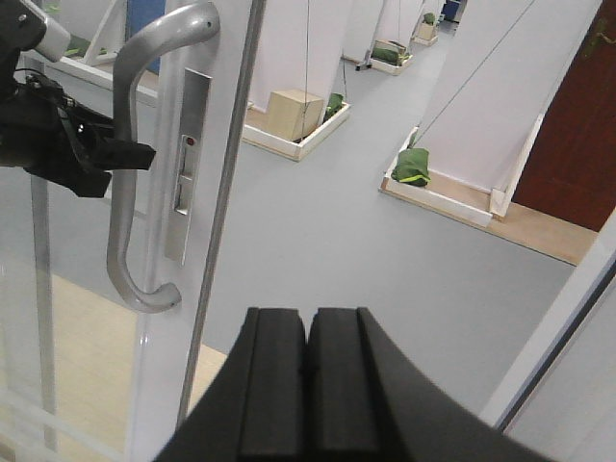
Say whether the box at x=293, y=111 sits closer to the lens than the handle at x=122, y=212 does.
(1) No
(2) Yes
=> 1
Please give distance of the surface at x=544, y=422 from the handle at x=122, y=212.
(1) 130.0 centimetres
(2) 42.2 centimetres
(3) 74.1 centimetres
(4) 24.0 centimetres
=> 2
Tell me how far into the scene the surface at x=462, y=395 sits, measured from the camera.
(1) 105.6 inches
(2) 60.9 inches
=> 2
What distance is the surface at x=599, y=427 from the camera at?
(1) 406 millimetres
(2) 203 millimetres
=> 1
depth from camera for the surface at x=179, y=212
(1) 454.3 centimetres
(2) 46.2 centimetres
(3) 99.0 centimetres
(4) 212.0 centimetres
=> 2
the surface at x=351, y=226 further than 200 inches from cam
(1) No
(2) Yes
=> 1
